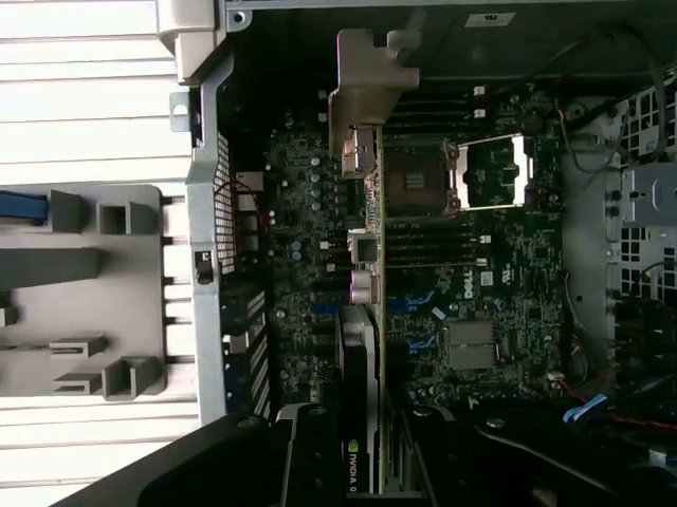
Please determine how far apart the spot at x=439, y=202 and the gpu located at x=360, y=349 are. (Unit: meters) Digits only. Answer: 0.284
